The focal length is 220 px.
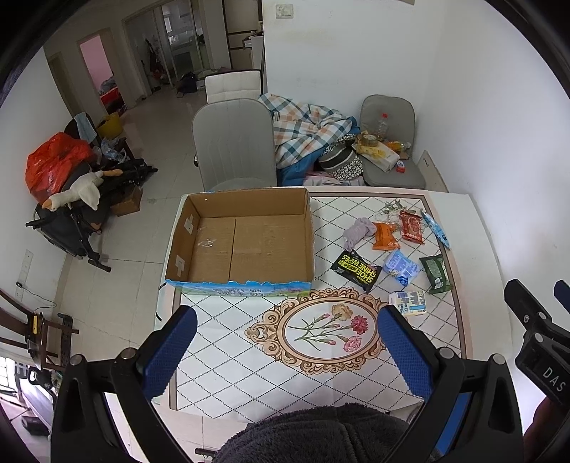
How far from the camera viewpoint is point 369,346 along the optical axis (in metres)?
0.454

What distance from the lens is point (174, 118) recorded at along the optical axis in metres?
2.366

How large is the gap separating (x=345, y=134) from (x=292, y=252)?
851mm

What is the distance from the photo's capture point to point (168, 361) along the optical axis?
7.6 centimetres

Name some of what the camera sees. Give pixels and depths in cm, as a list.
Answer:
- table (463, 220): 62.4 cm
- grey chair (233, 142): 91.6 cm
- plaid blanket (303, 133): 106.3 cm
- open cardboard box (185, 231): 54.1 cm

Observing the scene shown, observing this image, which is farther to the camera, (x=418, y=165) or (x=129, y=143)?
(x=129, y=143)

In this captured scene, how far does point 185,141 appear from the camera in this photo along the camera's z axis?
2.024m

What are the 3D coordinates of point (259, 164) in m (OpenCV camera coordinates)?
(-0.129, -0.377, 1.005)

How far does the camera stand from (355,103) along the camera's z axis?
1.081 meters

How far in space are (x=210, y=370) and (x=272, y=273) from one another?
0.292 metres

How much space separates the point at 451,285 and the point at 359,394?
1.246 feet

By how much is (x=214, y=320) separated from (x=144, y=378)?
47.5cm

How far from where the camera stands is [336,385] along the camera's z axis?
0.414 metres

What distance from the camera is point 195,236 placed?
0.594m

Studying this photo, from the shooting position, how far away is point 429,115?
0.939m

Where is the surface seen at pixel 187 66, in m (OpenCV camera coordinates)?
(-1.839, -3.271, 2.767)

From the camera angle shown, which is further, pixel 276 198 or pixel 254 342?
pixel 276 198

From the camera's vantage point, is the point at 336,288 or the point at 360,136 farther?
the point at 360,136
